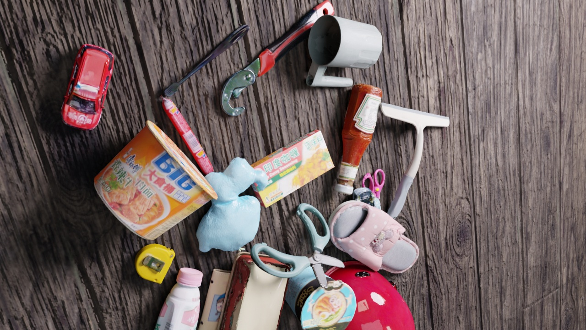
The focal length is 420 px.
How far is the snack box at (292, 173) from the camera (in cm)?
75.9
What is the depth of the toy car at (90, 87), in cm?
58.6
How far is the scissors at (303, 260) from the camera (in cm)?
73.2
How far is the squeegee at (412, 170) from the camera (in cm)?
86.0
